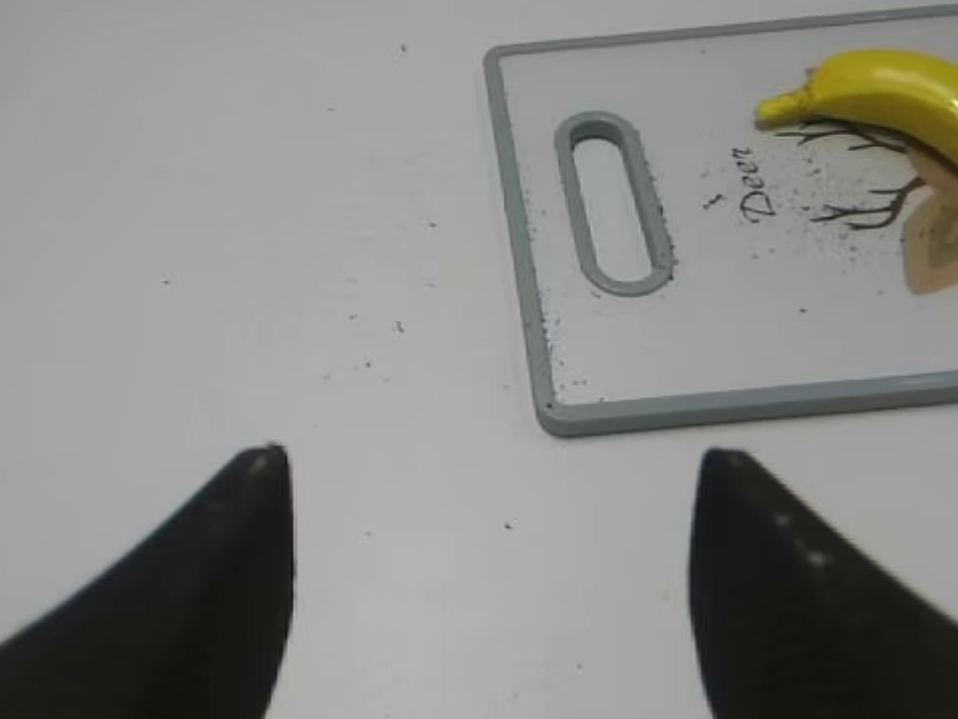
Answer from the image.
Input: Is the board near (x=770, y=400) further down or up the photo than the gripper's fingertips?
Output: up
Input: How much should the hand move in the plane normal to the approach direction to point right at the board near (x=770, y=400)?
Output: right by 10.9 centimetres, then down by 10.9 centimetres
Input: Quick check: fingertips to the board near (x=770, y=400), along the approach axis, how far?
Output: 23.4 centimetres
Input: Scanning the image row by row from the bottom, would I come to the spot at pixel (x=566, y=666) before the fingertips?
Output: yes
